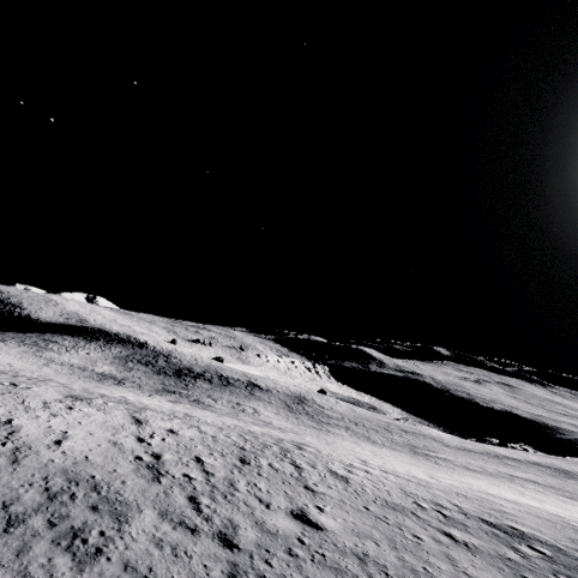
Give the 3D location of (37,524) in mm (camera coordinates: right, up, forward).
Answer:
(-6138, -5894, 9933)

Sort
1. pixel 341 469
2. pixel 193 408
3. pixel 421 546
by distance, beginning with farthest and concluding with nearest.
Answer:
1. pixel 193 408
2. pixel 341 469
3. pixel 421 546

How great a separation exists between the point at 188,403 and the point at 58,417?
2789 centimetres

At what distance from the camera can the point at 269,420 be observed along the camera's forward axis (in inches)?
1801

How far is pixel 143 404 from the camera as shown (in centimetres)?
2836

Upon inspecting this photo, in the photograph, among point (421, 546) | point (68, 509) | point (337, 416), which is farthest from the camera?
point (337, 416)

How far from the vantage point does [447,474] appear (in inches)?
1144

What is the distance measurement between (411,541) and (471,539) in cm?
296

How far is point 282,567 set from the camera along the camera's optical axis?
9.68m

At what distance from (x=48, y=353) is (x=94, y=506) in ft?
204

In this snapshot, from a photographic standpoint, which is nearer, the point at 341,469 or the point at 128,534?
the point at 128,534

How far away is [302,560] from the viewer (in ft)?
33.2

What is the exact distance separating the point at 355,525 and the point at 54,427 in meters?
12.9

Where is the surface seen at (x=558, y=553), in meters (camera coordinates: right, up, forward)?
(10.31, -10.17, 13.40)

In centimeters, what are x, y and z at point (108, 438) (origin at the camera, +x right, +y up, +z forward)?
(-749, -641, 1678)

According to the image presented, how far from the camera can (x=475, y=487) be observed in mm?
24456

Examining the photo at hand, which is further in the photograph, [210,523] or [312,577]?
[210,523]

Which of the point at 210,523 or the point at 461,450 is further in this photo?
the point at 461,450

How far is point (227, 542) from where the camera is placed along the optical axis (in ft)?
34.2

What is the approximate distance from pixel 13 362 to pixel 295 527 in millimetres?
51429

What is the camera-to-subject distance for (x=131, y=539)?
32.5ft

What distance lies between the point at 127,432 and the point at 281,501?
840 cm

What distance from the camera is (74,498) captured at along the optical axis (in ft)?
37.4
